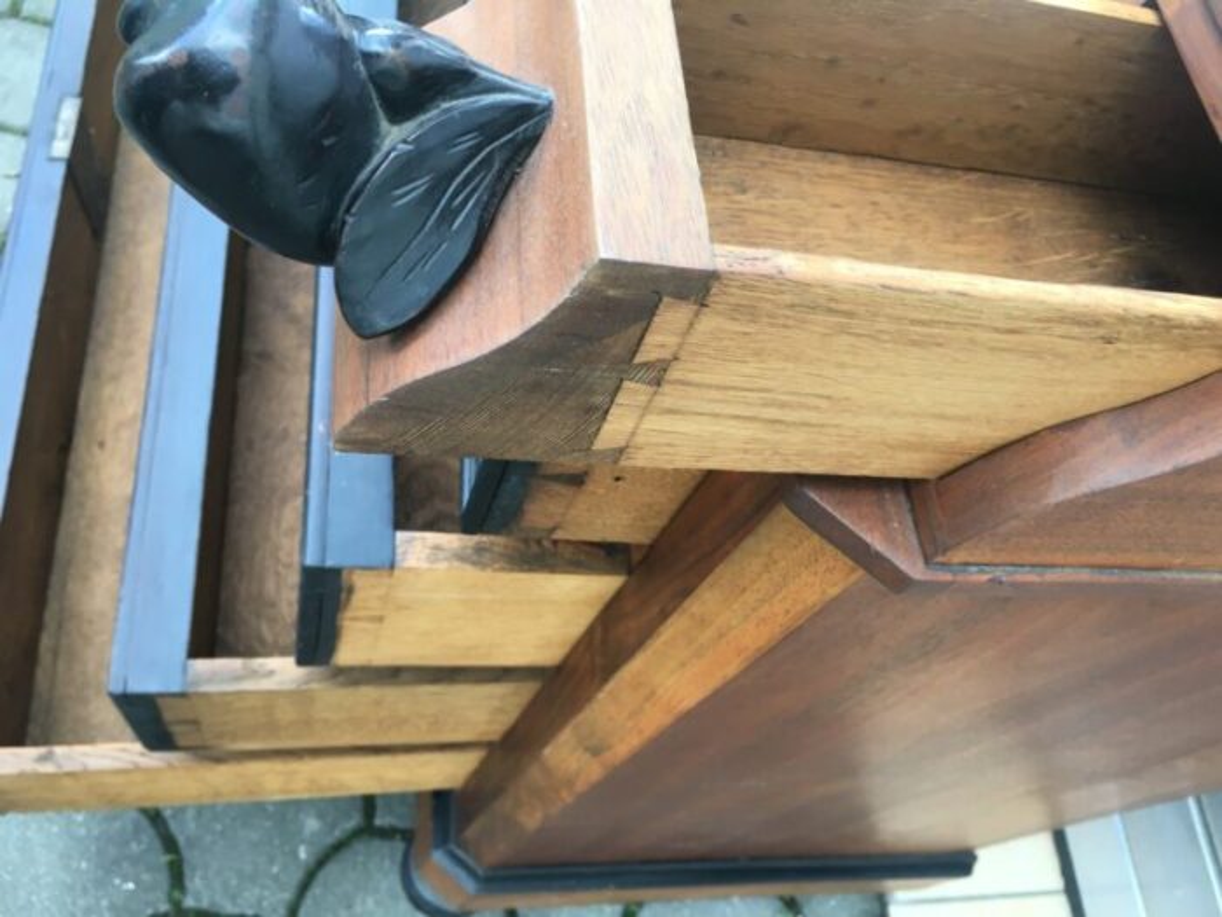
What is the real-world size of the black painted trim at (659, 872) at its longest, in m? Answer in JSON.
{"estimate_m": 0.51}

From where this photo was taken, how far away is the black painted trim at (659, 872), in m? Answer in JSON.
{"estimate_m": 1.62}

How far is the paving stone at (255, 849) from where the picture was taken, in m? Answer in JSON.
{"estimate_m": 1.65}

